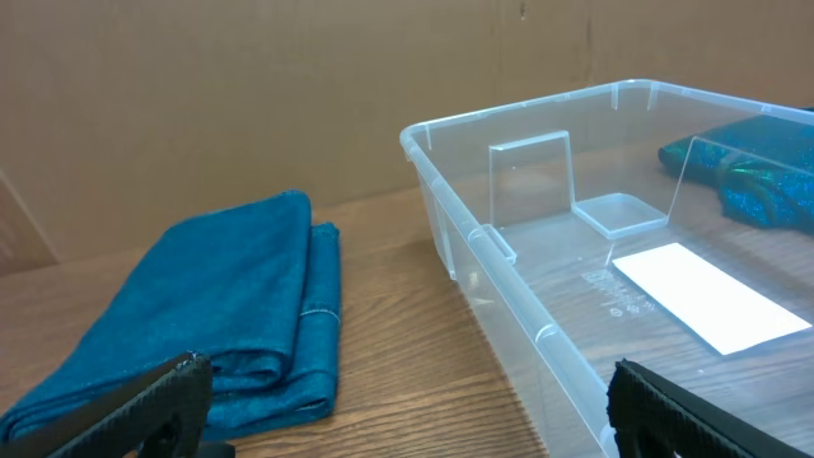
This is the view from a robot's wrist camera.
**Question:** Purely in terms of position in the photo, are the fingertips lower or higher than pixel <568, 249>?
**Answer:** Lower

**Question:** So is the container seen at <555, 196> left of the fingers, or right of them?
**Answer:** right

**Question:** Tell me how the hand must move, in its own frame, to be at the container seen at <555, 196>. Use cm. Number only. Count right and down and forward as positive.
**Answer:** 16.6, 10.0, 36.9

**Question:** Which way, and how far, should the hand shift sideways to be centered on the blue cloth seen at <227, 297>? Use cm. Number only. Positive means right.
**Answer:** -15.6

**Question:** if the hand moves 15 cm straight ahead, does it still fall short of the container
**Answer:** Yes

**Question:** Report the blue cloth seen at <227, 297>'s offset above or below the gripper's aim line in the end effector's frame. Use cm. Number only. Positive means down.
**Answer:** 13.5

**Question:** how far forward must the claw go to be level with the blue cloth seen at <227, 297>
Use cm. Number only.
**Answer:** 22.1

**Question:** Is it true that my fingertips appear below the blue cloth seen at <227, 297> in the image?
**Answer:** Yes

